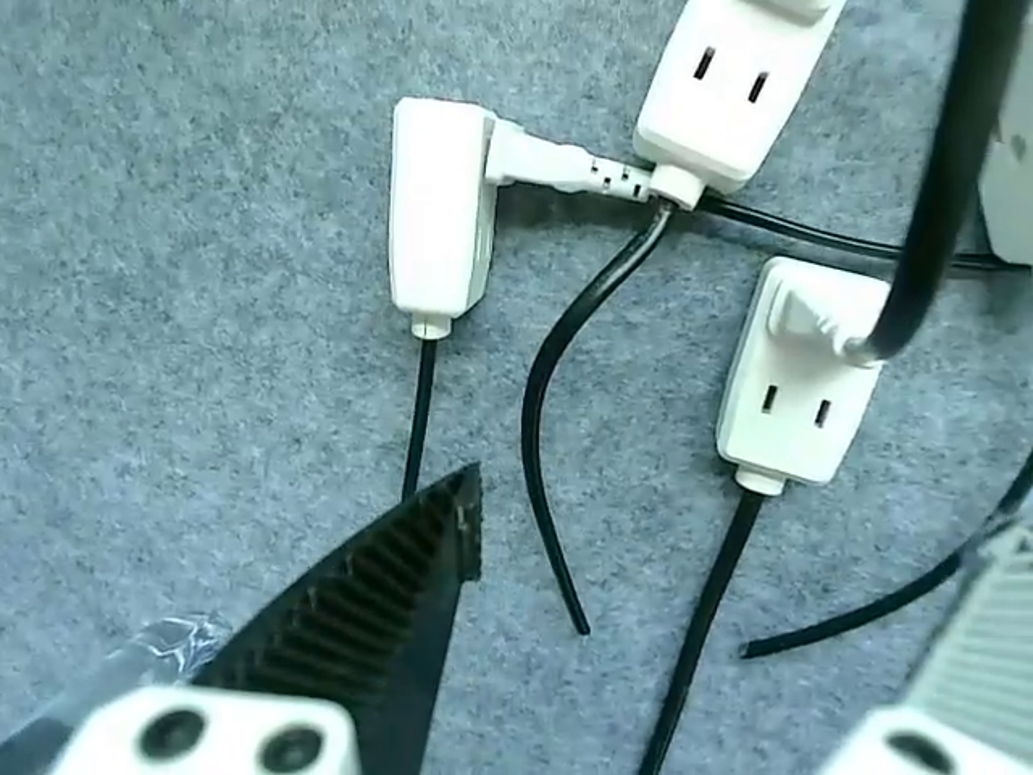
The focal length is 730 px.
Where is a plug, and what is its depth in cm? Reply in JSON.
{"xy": [807, 307], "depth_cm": 14.1}
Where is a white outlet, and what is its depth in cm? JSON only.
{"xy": [733, 83], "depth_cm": 14.6}
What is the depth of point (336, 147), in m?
0.192
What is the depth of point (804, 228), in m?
0.167
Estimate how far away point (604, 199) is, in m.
0.181
